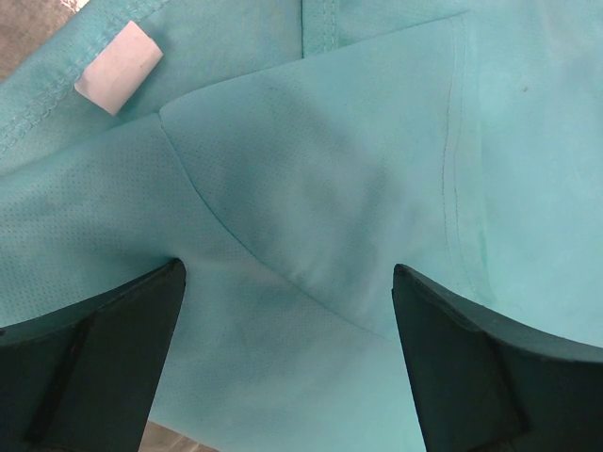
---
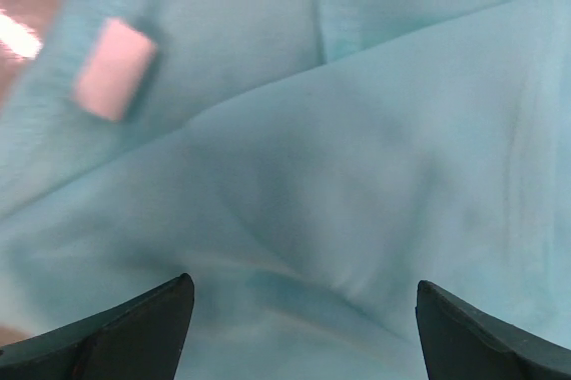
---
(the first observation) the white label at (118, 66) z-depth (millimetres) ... 118
